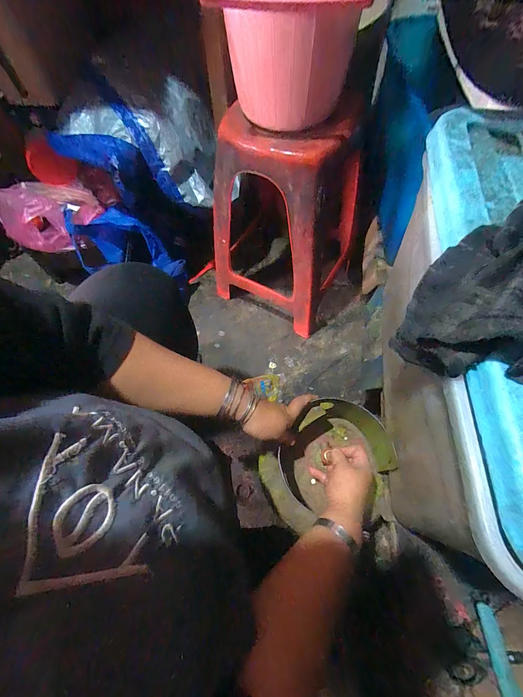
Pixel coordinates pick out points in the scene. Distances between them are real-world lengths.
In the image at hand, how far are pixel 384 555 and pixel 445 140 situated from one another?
1.986 ft

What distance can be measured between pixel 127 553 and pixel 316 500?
39.2 centimetres

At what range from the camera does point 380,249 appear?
737 mm

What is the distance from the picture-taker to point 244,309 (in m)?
0.929

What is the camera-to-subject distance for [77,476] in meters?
0.192

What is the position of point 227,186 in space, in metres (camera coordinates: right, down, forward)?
(-0.073, -0.349, 0.639)

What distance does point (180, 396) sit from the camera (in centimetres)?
37.1

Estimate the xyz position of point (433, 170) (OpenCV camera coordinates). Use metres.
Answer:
(0.210, -0.217, 0.362)

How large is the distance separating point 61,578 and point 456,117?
589 mm

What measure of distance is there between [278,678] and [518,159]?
2.602ft

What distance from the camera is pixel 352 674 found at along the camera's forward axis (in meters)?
0.438

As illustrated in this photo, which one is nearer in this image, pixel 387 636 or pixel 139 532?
pixel 139 532

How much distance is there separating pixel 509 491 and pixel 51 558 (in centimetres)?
28.6

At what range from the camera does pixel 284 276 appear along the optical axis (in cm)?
108.1

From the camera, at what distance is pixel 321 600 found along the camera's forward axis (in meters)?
0.484

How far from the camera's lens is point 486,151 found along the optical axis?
36.1 cm

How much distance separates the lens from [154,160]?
0.672 m

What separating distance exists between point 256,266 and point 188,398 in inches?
29.04

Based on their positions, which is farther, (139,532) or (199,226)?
(199,226)

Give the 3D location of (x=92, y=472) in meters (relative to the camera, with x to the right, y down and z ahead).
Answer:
(-0.115, 0.085, 0.202)

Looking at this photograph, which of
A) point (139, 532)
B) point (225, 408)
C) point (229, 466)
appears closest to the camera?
point (139, 532)

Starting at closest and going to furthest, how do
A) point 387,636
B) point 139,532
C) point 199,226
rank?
point 139,532 < point 387,636 < point 199,226

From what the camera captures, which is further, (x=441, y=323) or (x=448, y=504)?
(x=448, y=504)
